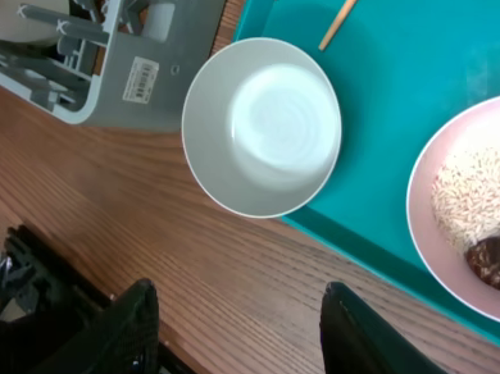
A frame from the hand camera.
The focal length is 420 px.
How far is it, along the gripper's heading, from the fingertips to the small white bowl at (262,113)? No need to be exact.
Around 0.23 m
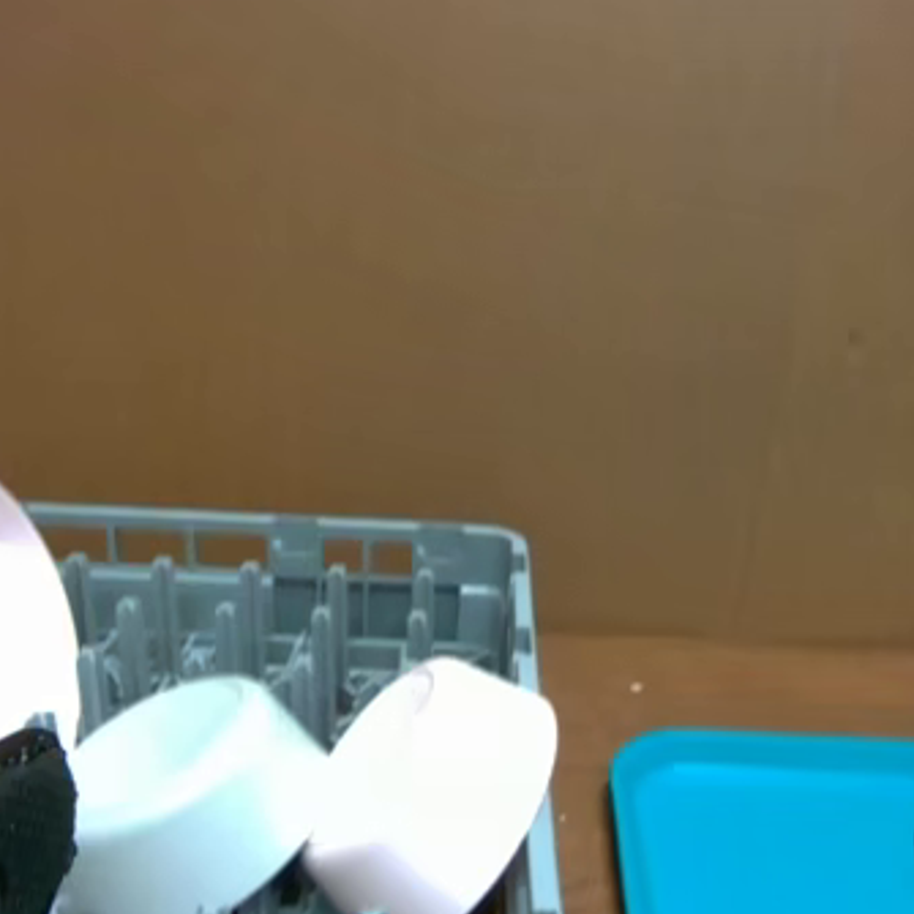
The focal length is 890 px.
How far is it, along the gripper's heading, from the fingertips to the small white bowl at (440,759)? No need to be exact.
Around 0.17 m
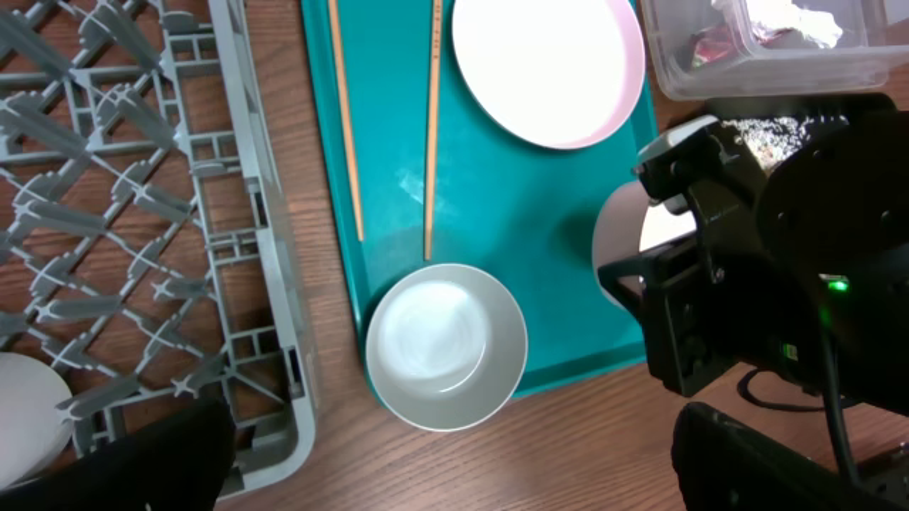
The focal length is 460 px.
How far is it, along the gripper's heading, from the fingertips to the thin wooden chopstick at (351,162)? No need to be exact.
Around 0.28 m
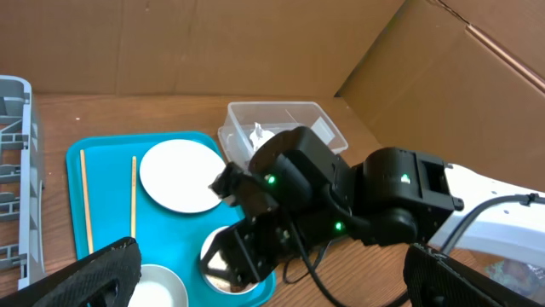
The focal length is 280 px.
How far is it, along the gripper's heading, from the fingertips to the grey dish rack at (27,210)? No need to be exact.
Around 0.21 m
